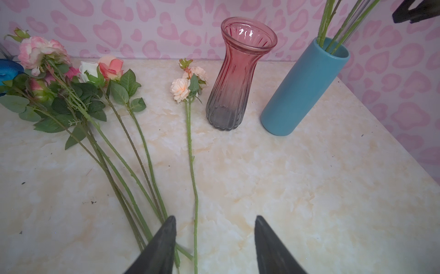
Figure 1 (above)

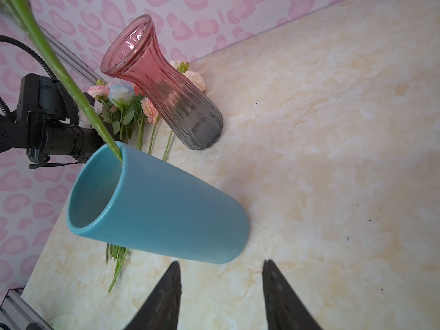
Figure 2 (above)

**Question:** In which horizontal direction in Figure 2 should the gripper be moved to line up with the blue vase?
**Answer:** left

